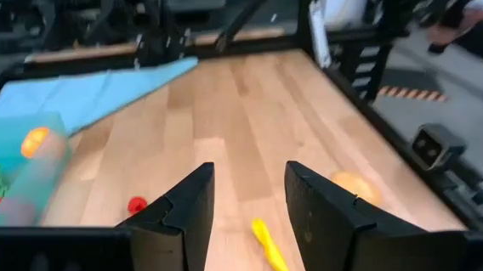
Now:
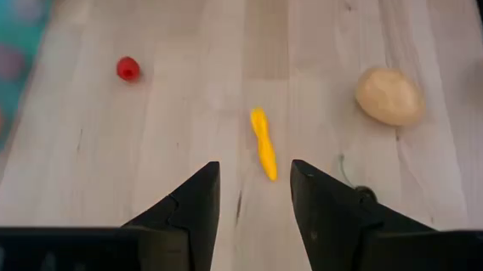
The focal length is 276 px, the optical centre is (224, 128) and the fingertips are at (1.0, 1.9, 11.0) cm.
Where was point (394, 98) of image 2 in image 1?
[355, 189]
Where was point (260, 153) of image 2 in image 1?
[269, 258]
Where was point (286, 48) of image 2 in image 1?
[266, 175]
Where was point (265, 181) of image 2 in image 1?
out of view
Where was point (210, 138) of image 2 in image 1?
[221, 253]
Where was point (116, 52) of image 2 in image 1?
[124, 194]
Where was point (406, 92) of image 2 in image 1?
[362, 185]
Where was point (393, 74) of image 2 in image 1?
[347, 174]
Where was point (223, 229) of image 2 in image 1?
out of view
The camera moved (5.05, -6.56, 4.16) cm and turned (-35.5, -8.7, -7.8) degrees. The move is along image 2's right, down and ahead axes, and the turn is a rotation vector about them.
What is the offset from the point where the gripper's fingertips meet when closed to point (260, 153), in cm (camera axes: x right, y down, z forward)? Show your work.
Same point in image 1: (269, 258)
Lens distortion: small
Without the rotation = (269, 258) rotated by (35.5, 8.7, 7.8) degrees = (303, 87)
Parallax in y = 87 - 153 = -66 px
Pixels from centre = 87 - 128 = -41 px
Depth = (focal length * move down - pixels from centre * move ahead) / parallax = (276 * (-6.56) - (-41) * 4.16) / (-66) = (-1810.56 - (-170.56)) / (-66) = -1640 / (-66) = 24.8 cm
Right of the camera = (x - centre x) * depth / focal length = (260 - 224) * 24.8 / 276 = 3.2 cm
Down from the camera = (y - centre y) * depth / focal length = (153 - 128) * 24.8 / 276 = 2.2 cm
From the fingertips = (right, down, depth) - fingertips = (3.2, 2.2, 24.8) - (1.0, 1.9, 11.0) = (2.2, 0.3, 13.8) cm
Between the fingers? no
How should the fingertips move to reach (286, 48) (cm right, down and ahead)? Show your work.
Same point in image 1: (266, 175)
Lens distortion: small
Without the rotation = (266, 175) rotated by (35.5, 8.7, 7.8) degrees = (323, 3)
Parallax in y = 3 - 48 = -45 px
Pixels from centre = 3 - 128 = -125 px
Depth = (focal length * move down - pixels from centre * move ahead) / parallax = (276 * (-6.56) - (-125) * 4.16) / (-45) = (-1810.56 - (-520)) / (-45) = -1290.56 / (-45) = 28.7 cm
Right of the camera = (x - centre x) * depth / focal length = (286 - 224) * 28.7 / 276 = 6.4 cm
Down from the camera = (y - centre y) * depth / focal length = (48 - 128) * 28.7 / 276 = -8.3 cm
From the fingertips = (right, down, depth) - fingertips = (6.4, -8.3, 28.7) - (1.0, 1.9, 11.0) = (5.4, -10.2, 17.7) cm
Between the fingers? no
